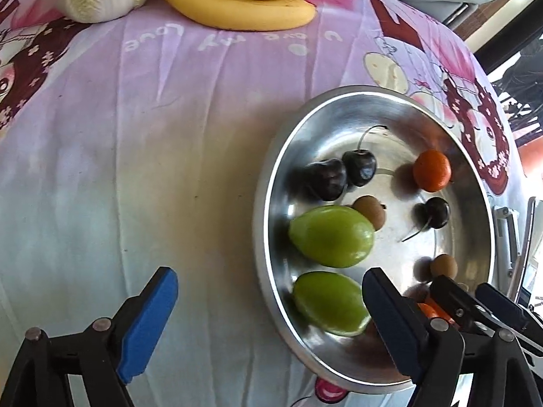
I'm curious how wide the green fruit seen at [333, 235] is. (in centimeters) 4 cm
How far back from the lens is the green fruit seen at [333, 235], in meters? 0.15 m
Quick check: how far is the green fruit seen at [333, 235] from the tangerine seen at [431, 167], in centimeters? 12 cm
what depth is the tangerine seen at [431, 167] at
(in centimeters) 19 cm
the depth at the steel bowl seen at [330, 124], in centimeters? 19 cm
